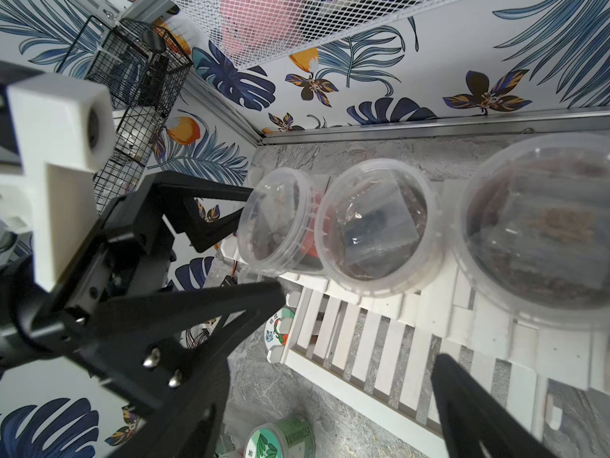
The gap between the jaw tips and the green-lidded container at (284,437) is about 0.409 meters.
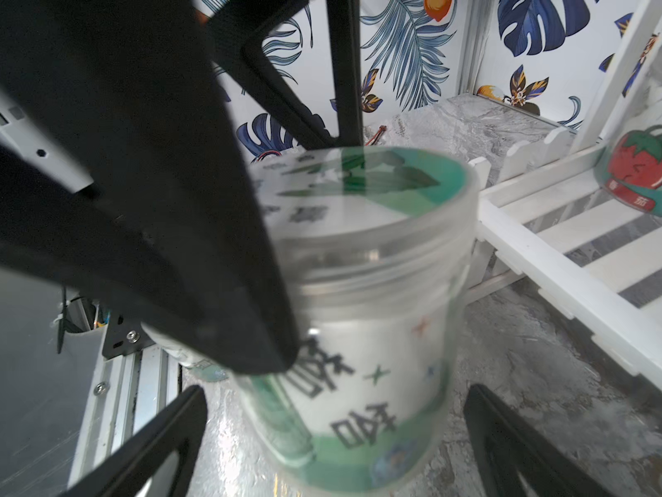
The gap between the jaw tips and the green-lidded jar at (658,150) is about 0.240 meters.
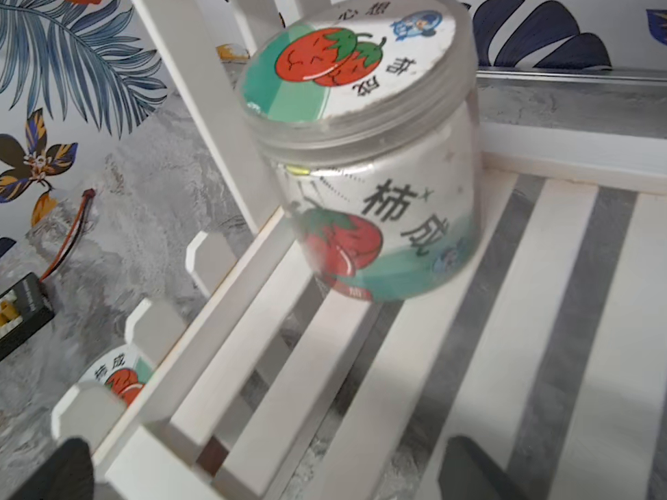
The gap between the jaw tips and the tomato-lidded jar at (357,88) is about 0.101 meters.
